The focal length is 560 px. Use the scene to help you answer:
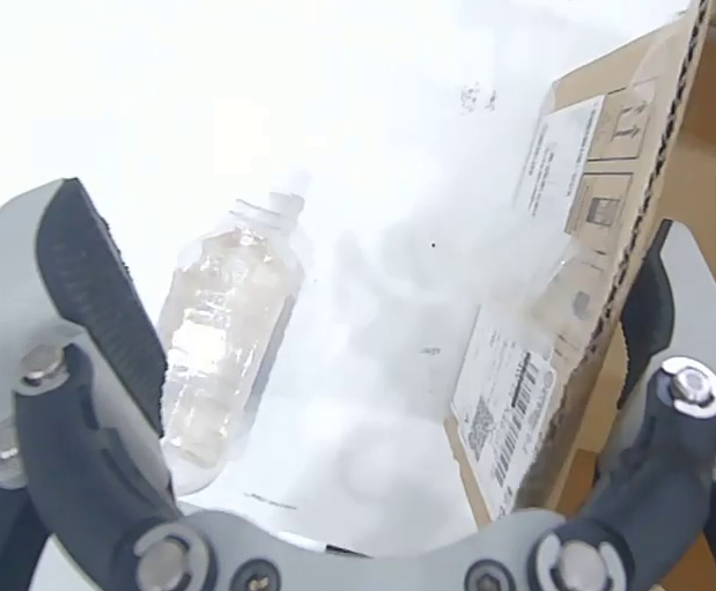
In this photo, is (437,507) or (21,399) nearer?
(21,399)

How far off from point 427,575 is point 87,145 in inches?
13.94

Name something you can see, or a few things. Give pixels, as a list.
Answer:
- clear bottle (226, 333)

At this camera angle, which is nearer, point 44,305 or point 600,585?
point 600,585

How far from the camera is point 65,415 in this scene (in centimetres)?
8.1

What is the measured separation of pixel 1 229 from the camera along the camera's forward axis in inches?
3.85

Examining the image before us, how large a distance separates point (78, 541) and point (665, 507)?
74 millimetres

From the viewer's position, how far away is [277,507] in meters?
0.400

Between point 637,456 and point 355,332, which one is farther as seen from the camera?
point 355,332

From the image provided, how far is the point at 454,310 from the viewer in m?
0.368

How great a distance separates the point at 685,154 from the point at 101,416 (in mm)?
354

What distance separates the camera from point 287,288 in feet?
1.198

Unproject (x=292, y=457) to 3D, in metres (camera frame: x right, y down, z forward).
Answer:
(-0.044, 0.107, 0.392)

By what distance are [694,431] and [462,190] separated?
283 mm

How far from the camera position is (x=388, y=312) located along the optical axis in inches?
14.52

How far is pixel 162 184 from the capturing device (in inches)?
13.75

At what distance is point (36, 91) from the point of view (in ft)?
1.102

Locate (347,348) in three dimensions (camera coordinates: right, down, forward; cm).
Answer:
(-0.7, 3.4, 37.5)
